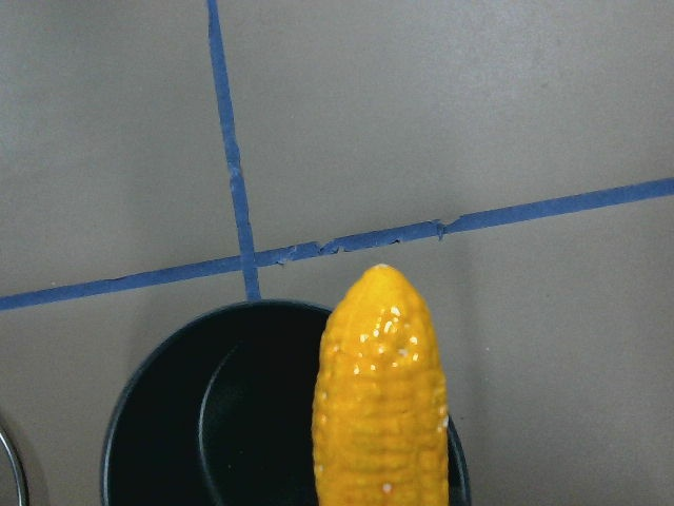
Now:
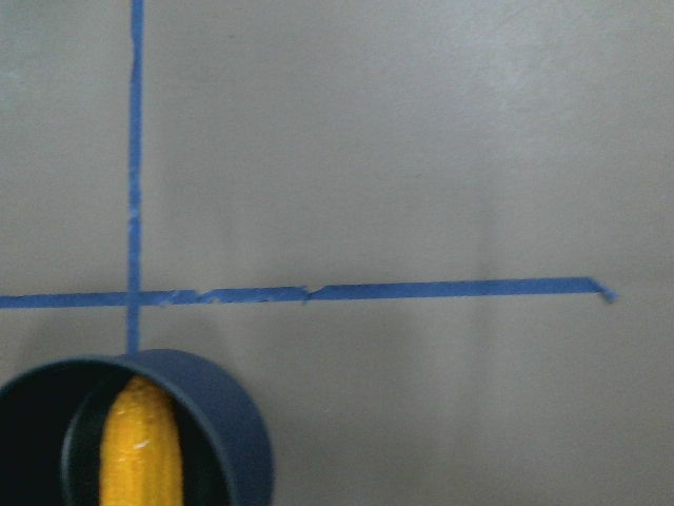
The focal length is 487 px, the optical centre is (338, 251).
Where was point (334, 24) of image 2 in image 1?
out of view
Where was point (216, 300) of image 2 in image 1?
[341, 250]
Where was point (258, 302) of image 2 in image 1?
[388, 244]
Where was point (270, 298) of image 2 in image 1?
[400, 239]
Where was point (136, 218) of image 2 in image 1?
[237, 177]
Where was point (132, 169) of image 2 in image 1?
[226, 125]
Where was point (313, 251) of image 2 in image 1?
[441, 181]
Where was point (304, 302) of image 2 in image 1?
[441, 236]
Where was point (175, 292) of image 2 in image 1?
[294, 248]
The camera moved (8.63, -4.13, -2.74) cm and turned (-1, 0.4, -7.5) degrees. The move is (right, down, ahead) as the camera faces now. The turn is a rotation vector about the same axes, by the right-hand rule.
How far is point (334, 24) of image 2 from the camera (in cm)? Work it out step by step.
Match in image 1: out of view, so can't triangulate
Depth by eye ~ 34.6 cm
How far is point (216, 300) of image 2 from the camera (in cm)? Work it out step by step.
Match in image 1: (341, 250)
Lens distortion: small
Without the rotation = (341, 250) rotated by (1, -0.4, 7.5) degrees = (338, 242)
Parallax in x = 338 - 216 = 122 px
Pixels from centre = 338 - 338 = 0 px
Depth = (focal length * move right - pixels from centre * move ahead) / parallax = (487 * 8.63 - 0 * (-2.74)) / 122 = (4202.81 - 0) / 122 = 4202.81 / 122 = 34.4 cm
